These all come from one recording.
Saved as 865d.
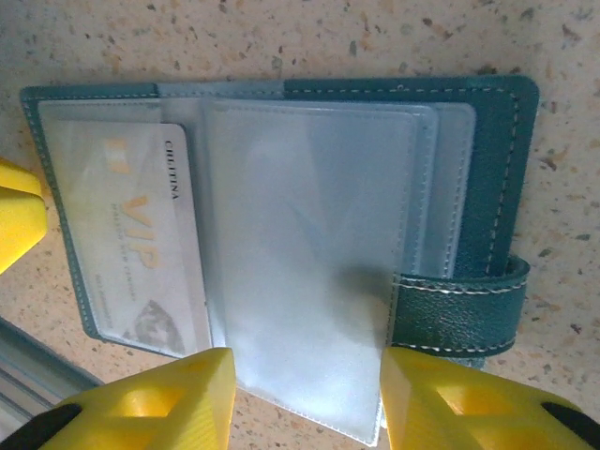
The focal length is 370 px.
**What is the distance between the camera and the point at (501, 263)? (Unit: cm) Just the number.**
8.9

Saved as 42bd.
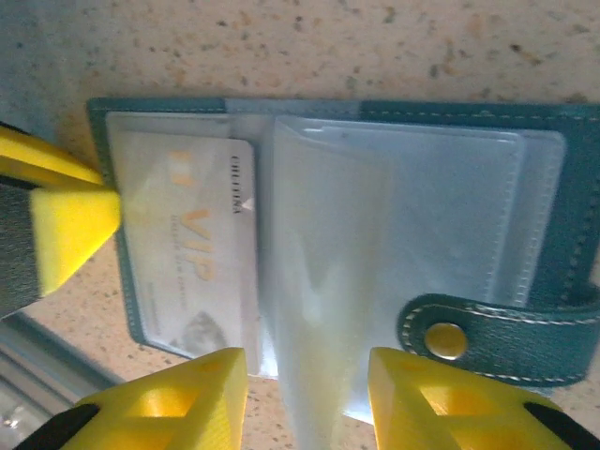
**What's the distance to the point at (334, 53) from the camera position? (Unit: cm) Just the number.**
9.7

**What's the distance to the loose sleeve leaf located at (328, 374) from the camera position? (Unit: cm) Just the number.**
12.5

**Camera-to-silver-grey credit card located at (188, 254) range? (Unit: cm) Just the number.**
13.3

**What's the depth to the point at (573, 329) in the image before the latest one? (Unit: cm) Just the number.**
9.2

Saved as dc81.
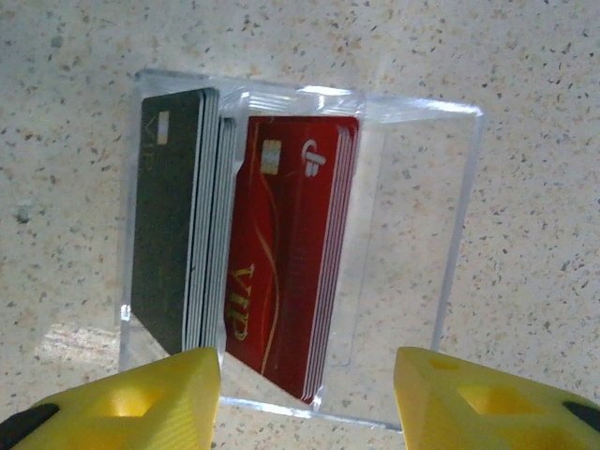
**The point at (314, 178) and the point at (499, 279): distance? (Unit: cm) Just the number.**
12.7

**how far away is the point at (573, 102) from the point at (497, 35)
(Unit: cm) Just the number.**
4.9

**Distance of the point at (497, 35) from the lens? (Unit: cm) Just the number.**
16.1

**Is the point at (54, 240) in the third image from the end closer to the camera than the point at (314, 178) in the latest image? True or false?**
false

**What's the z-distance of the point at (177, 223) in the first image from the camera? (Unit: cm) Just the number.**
11.8

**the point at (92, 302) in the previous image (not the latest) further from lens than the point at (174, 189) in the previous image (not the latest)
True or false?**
true

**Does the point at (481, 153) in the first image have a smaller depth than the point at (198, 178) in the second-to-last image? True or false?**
true

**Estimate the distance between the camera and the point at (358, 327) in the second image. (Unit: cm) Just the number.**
11.6

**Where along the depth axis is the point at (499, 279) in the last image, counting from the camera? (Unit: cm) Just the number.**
18.2

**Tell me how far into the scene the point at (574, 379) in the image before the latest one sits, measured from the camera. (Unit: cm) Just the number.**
9.3

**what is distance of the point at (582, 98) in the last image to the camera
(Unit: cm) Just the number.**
17.1

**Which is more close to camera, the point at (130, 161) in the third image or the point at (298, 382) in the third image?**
point at (298, 382) in the third image

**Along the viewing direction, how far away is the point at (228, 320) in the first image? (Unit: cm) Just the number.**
12.4

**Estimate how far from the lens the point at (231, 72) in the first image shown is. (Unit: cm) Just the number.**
10.3

